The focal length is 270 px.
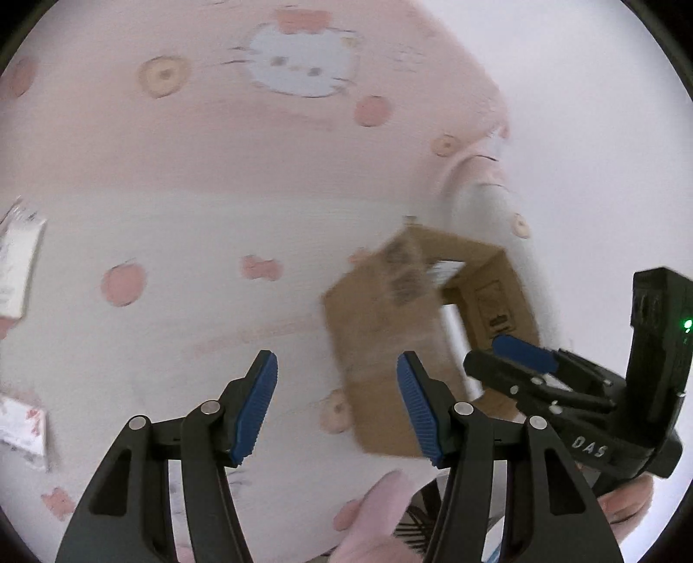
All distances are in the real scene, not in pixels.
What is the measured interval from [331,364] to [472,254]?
0.262 m

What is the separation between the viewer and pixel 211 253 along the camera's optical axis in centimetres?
31.4

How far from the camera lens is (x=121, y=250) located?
0.787 ft

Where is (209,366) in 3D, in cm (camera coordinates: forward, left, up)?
(26.3, 14.9, -8.7)

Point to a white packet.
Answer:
(17, 269)

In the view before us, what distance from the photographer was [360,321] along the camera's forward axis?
0.312 metres

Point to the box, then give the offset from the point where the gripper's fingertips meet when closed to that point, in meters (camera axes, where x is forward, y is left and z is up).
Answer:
(377, 321), offset (0.157, -0.038, 0.000)

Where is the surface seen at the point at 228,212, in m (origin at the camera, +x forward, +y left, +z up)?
(0.350, 0.165, 0.110)

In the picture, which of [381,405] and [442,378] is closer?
[442,378]

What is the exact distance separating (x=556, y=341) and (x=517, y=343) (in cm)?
31.7

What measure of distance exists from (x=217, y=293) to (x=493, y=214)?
1.647ft

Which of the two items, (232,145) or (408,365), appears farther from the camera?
(232,145)

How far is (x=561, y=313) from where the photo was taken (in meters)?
0.395

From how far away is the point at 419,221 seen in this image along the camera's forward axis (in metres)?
0.572

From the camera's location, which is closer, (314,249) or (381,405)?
(381,405)

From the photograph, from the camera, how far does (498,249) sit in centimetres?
39.7

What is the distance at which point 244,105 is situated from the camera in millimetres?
285

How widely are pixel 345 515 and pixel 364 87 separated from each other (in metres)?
0.636

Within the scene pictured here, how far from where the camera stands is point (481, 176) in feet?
1.507
